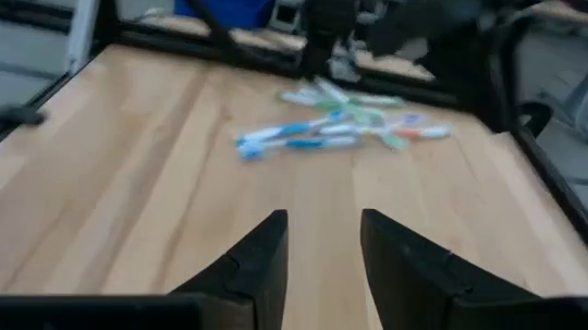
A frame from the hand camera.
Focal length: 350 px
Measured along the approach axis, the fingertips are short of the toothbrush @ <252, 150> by 34.1 cm.
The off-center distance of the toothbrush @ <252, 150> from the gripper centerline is 6.0 cm to the left.
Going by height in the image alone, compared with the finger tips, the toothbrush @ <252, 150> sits higher.
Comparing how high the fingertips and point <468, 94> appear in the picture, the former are lower.
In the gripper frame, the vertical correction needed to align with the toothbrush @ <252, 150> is 9.2 cm down.
